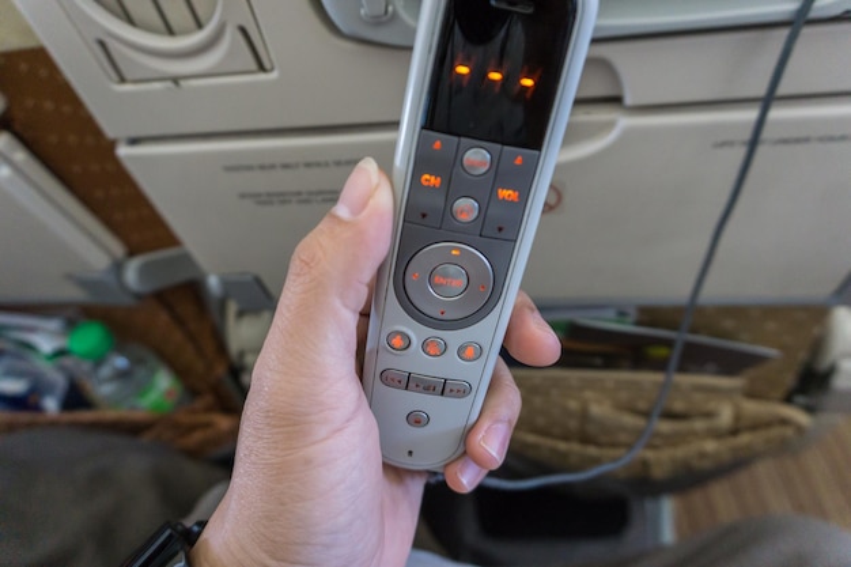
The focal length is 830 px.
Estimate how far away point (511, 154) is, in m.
0.232
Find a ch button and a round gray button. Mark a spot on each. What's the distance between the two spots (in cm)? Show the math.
Ch button: pixel (430, 178), depth ≈ 23.4 cm
Round gray button: pixel (449, 280), depth ≈ 24.9 cm
Offset across the image ≈ 2.9 cm
Depth offset = 24.9 - 23.4 = 1.5 cm
Straight-line distance = √(offset across the image² + depth offset²) = √(2.9² + 1.5²) = 3.3 cm
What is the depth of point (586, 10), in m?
0.211
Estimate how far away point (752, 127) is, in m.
0.273
